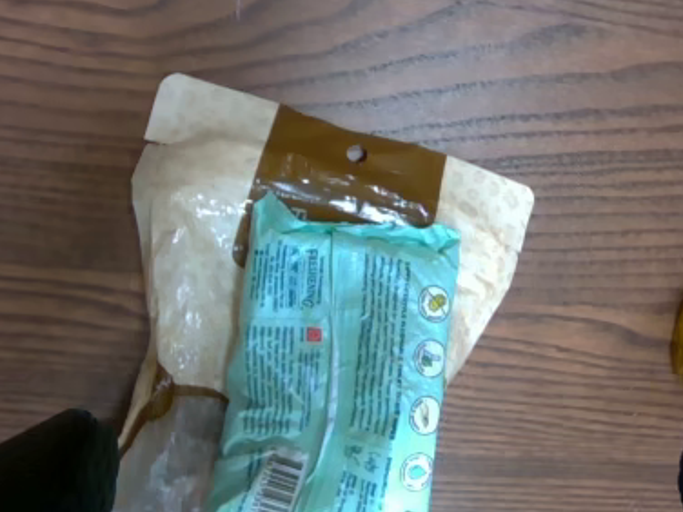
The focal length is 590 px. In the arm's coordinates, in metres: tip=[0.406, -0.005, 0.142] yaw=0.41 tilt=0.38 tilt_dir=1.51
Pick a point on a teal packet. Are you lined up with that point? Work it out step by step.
Teal packet: pixel (335, 380)
Where the gripper would land: (331, 299)
Error right in the image ≈ 0.001 m
Error up in the image ≈ -0.028 m
Image right, in the arm's axes = (cos(yaw), sin(yaw)) = (cos(0.41), sin(0.41)) = (0.917, 0.399)
Image up, in the arm's axes = (-sin(yaw), cos(yaw)) = (-0.399, 0.917)
Move = error right * image right + error up * image up = 0.001 * (0.917, 0.399) + (-0.028) * (-0.399, 0.917) = (0.012, -0.025) m
Goal = tip + move = (0.406, -0.005) + (0.012, -0.025) = (0.418, -0.030) m
Length of the move = sqrt(0.012^2 + (-0.025)^2) = 0.028 m
Lined up (within 0.02 m)? 0.028 >= 0.02, so no
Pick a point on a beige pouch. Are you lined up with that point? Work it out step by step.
Beige pouch: pixel (189, 236)
Where the gripper would land: (331, 299)
Error right in the image ≈ -0.048 m
Error up in the image ≈ 0.020 m
Image right, in the arm's axes = (cos(yaw), sin(yaw)) = (cos(0.41), sin(0.41)) = (0.917, 0.399)
Image up, in the arm's axes = (-sin(yaw), cos(yaw)) = (-0.399, 0.917)
Move = error right * image right + error up * image up = -0.048 * (0.917, 0.399) + 0.020 * (-0.399, 0.917) = (-0.052, -0.001) m
Goal = tip + move = (0.406, -0.005) + (-0.052, -0.001) = (0.354, -0.006) m
Length of the move = sqrt((-0.052)^2 + (-0.001)^2) = 0.052 m
Lined up (within 0.02 m)? 0.052 >= 0.02, so no
